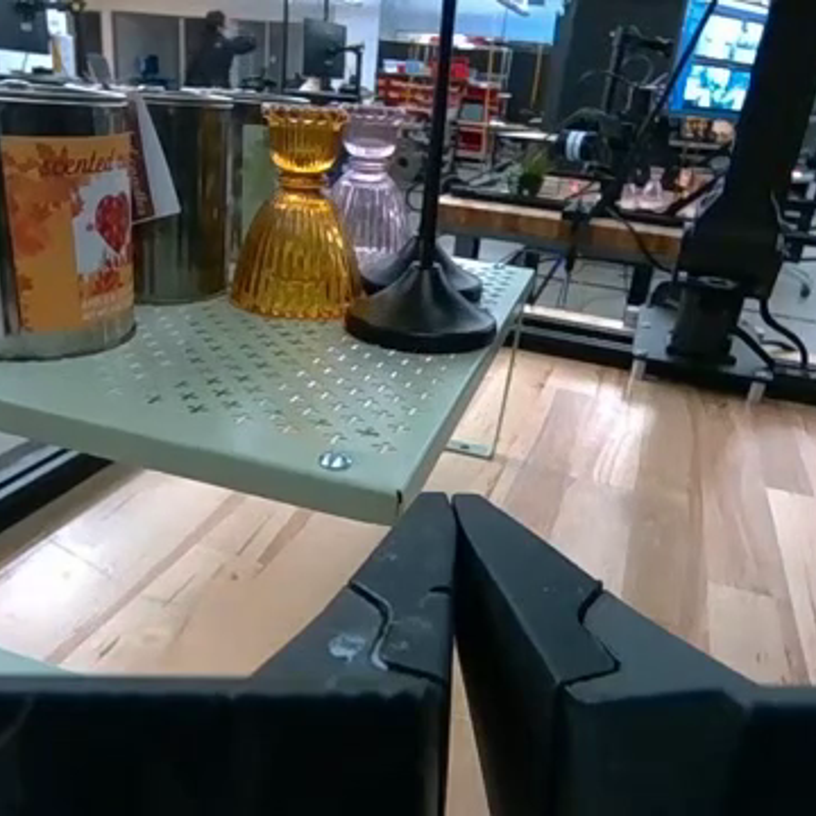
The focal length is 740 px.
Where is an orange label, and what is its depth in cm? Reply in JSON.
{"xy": [69, 173], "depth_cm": 24.8}
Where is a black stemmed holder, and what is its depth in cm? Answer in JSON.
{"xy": [415, 318], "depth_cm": 30.8}
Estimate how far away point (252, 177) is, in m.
0.372
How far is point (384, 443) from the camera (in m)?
0.223
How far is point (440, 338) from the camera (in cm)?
30.3
